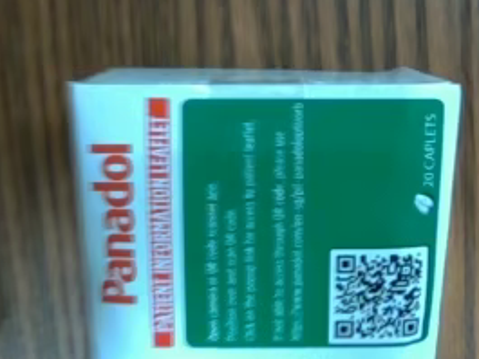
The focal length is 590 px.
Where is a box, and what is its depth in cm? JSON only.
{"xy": [264, 175], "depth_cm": 7.7}
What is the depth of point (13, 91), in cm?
9.8
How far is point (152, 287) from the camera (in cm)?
7.9
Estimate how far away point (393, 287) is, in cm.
8.0
